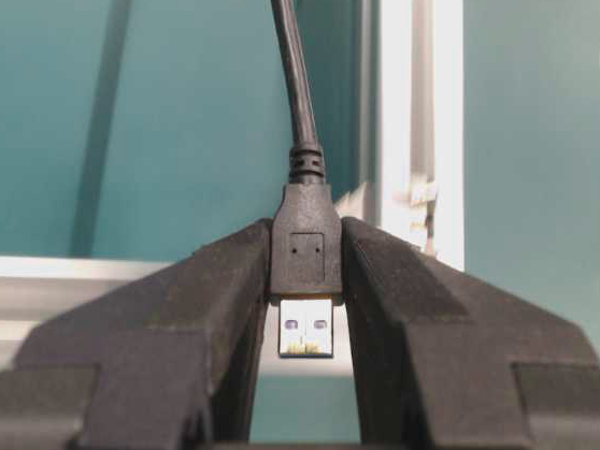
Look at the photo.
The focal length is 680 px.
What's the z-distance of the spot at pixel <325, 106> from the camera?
9.6 in
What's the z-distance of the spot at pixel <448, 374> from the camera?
2.9 in
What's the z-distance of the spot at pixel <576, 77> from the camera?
10.7 in
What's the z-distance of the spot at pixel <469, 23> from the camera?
10.3 in
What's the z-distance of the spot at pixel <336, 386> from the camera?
9.2 in
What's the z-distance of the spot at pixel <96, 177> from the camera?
8.8 in
